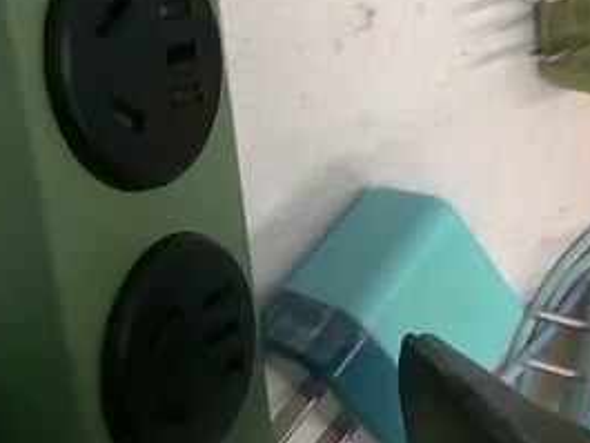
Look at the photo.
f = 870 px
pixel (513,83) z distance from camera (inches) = 8.4
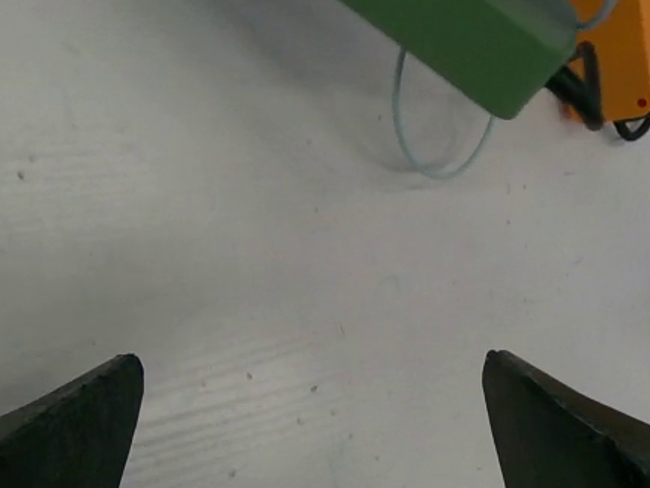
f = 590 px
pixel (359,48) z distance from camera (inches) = 11.3
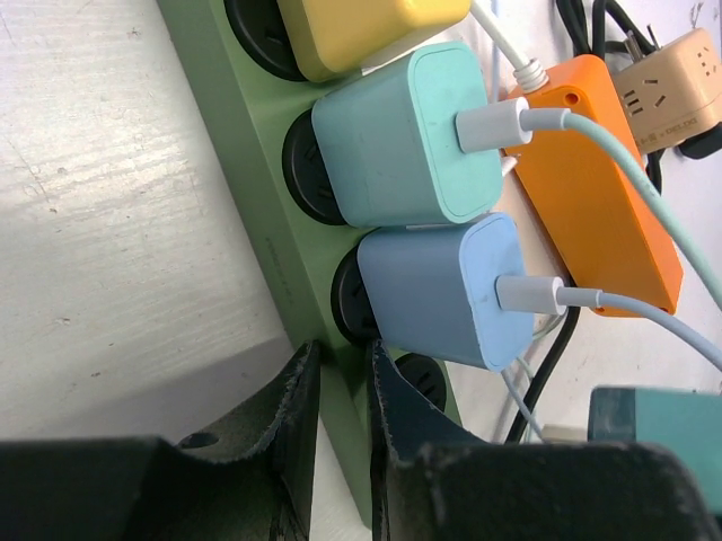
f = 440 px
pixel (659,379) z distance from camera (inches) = 15.9
